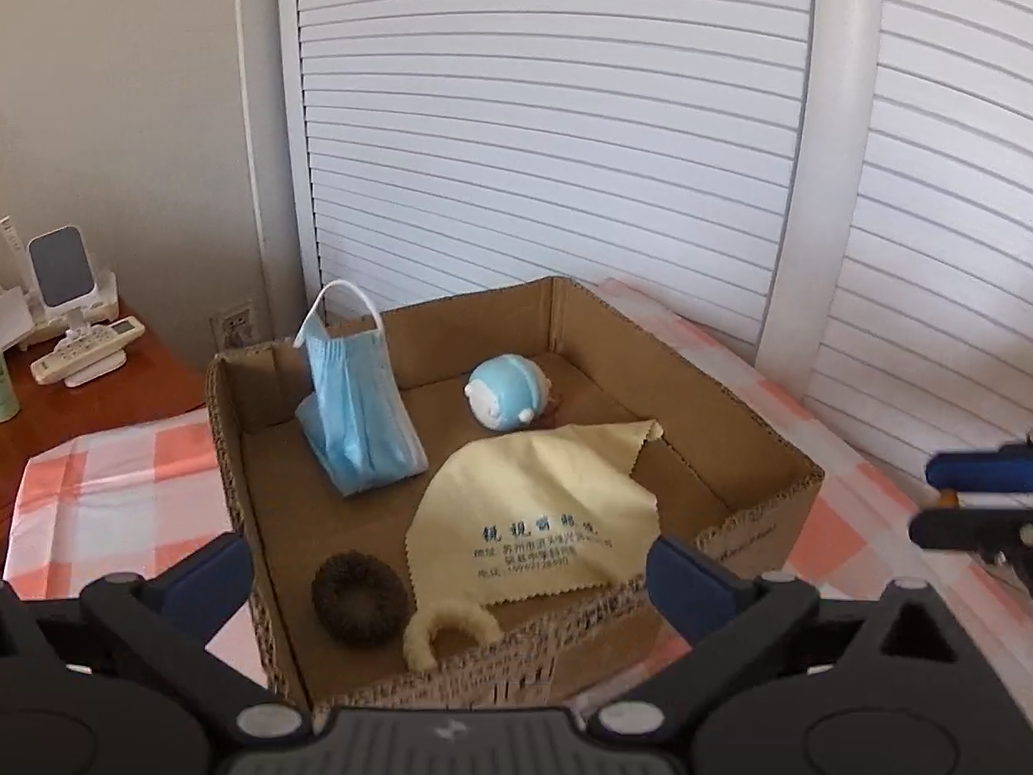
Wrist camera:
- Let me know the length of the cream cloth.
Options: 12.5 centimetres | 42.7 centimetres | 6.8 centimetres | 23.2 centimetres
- 12.5 centimetres
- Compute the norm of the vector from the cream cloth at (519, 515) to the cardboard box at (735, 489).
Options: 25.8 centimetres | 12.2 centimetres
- 12.2 centimetres
